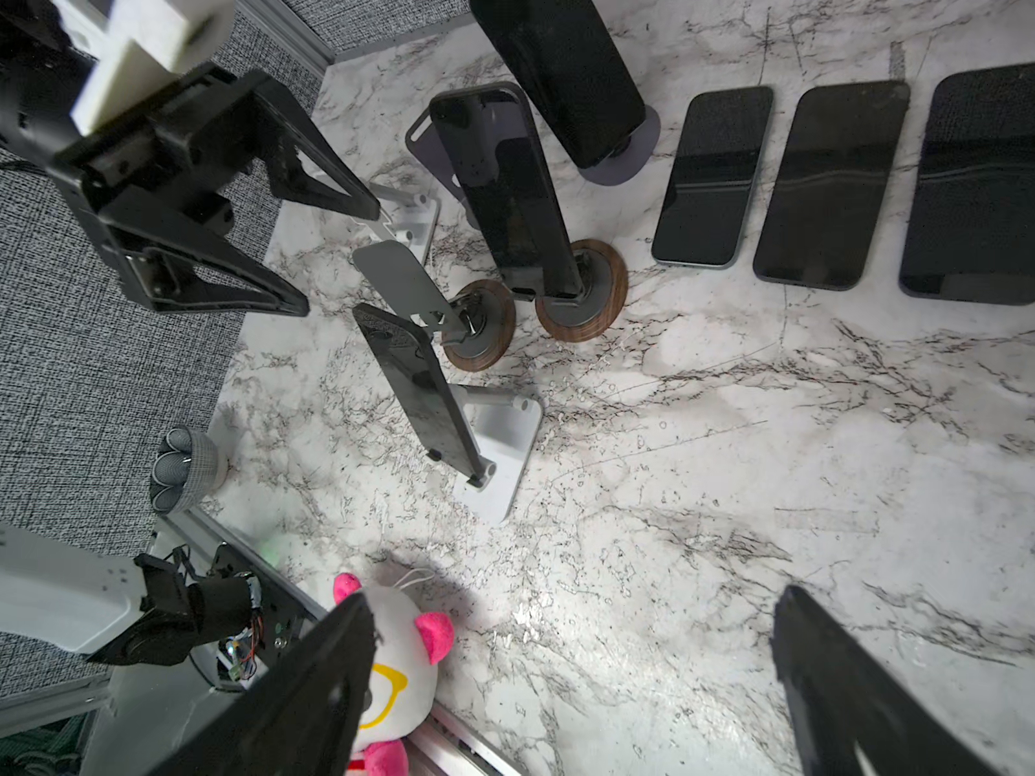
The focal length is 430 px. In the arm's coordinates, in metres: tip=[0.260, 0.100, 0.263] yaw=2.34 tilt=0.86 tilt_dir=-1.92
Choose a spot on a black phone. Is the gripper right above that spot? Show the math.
Black phone: at (707, 198)
Spot straight below the gripper: (713, 541)
Error right in the image ~ 0.024 m
Error up in the image ~ 0.252 m
Image right, in the arm's axes = (cos(yaw), sin(yaw)) = (cos(2.34), sin(2.34)) = (-0.696, 0.718)
Image up, in the arm's axes = (-sin(yaw), cos(yaw)) = (-0.718, -0.696)
Move = error right * image right + error up * image up = 0.024 * (-0.696, 0.718) + 0.252 * (-0.718, -0.696) = (-0.198, -0.158) m
New position = tip + move = (0.260, 0.100) + (-0.198, -0.158) = (0.062, -0.058) m
Distance to move = sqrt((-0.198)**2 + (-0.158)**2) = 0.253 m
Lined up (within 0.02 m)? 0.253 >= 0.02, so no
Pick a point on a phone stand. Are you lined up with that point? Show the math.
Phone stand: at (487, 324)
Spot straight below the gripper: (713, 541)
Error right in the image ~ -0.198 m
Error up in the image ~ 0.191 m
Image right, in the arm's axes = (cos(yaw), sin(yaw)) = (cos(2.34), sin(2.34)) = (-0.696, 0.718)
Image up, in the arm's axes = (-sin(yaw), cos(yaw)) = (-0.718, -0.696)
Move = error right * image right + error up * image up = -0.198 * (-0.696, 0.718) + 0.191 * (-0.718, -0.696) = (0.001, -0.275) m
New position = tip + move = (0.260, 0.100) + (0.001, -0.275) = (0.261, -0.175) m
Distance to move = sqrt(0.001**2 + (-0.275)**2) = 0.275 m
Lined up (within 0.02 m)? 0.275 >= 0.02, so no
